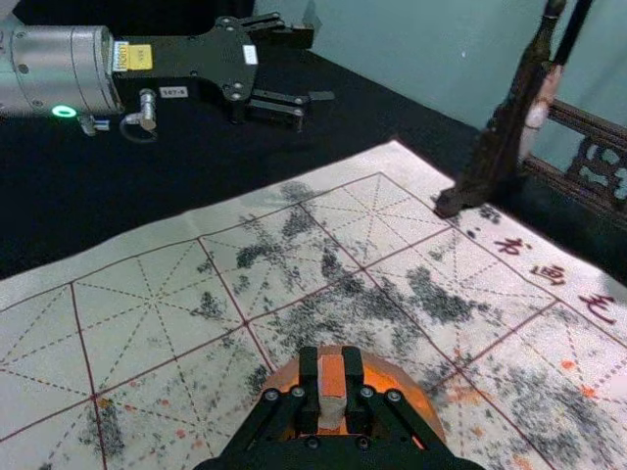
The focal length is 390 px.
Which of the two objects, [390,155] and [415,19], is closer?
[390,155]

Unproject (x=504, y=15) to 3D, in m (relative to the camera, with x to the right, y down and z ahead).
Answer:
(0.200, -0.228, 0.395)

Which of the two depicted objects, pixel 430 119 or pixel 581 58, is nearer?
pixel 581 58

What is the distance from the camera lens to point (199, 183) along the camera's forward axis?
385 millimetres

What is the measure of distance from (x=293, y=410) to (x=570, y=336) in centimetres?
21.5

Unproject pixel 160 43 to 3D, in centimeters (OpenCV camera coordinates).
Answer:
(-10.5, -13.4, 26.7)

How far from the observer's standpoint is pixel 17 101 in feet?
0.782

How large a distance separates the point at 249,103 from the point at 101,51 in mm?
97

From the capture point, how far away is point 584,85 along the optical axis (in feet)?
1.166

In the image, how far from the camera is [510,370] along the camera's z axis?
0.234 metres

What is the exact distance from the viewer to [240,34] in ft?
0.922

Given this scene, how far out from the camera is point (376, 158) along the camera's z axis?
41.8 cm

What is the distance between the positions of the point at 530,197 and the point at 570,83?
0.383 ft

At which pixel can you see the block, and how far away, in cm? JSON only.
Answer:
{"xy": [333, 380], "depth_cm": 14.0}

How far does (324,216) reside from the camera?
34.7 cm

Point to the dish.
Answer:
(409, 390)

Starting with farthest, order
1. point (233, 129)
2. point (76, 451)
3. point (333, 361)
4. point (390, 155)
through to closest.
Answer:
point (233, 129)
point (390, 155)
point (76, 451)
point (333, 361)

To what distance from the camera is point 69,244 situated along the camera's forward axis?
0.318 metres

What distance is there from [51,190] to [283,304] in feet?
0.883
